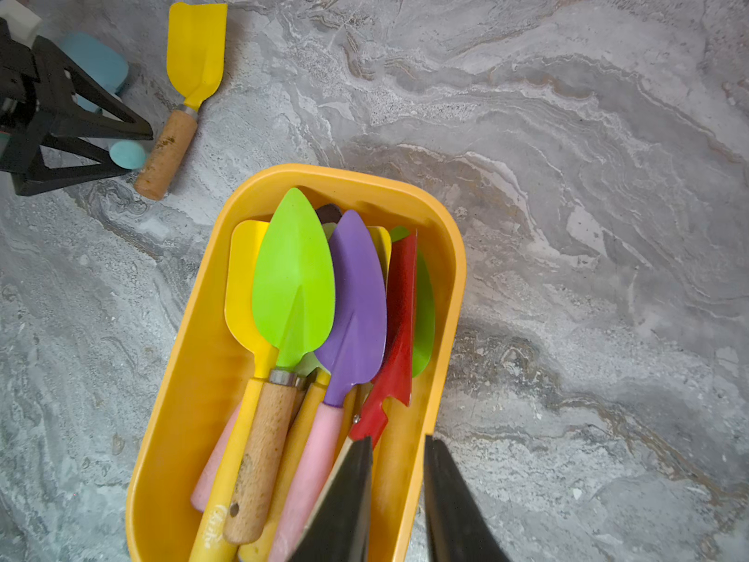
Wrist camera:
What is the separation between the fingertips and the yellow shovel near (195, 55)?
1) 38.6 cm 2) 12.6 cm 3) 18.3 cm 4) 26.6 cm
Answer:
1
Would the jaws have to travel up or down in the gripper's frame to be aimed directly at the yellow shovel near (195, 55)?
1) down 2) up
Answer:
2
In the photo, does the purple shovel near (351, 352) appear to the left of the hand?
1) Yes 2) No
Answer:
1
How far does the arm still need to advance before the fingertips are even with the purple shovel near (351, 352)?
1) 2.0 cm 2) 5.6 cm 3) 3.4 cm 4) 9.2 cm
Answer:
4
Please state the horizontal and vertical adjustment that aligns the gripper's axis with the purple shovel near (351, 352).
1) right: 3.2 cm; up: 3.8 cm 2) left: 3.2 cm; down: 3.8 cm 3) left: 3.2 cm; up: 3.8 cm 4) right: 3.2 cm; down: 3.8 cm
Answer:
2
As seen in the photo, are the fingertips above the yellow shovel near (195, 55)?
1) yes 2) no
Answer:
2
